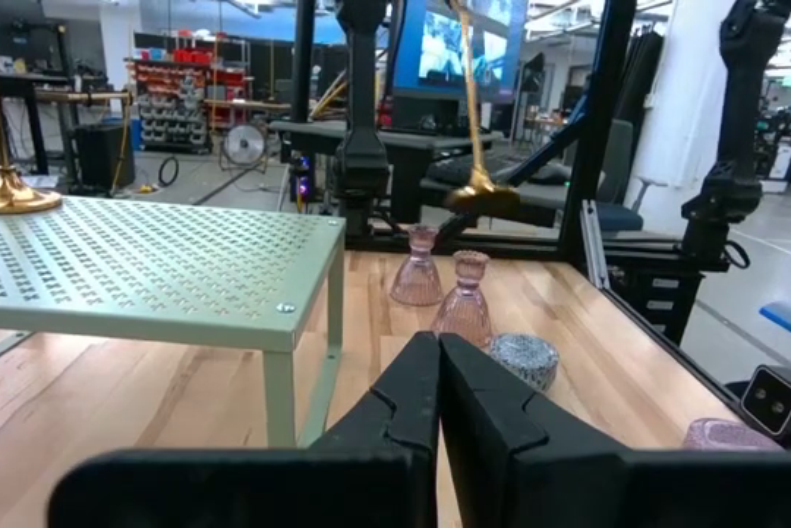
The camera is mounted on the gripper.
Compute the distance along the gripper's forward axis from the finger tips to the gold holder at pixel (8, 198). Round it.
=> It's 27 cm.
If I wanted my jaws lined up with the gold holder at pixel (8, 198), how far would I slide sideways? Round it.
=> Roughly 32 cm to the left.
